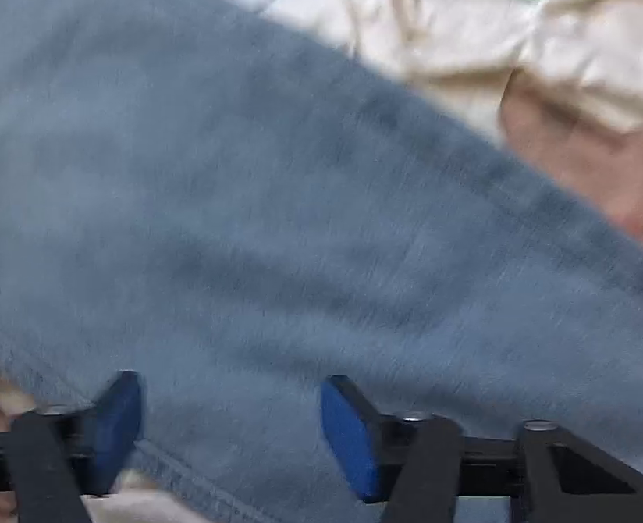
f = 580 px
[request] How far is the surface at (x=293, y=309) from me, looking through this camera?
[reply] 28.4 centimetres, roughly.
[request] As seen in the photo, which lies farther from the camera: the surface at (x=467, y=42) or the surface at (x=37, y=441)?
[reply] Looks like the surface at (x=467, y=42).
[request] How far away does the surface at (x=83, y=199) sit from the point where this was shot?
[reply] 31.1 centimetres.
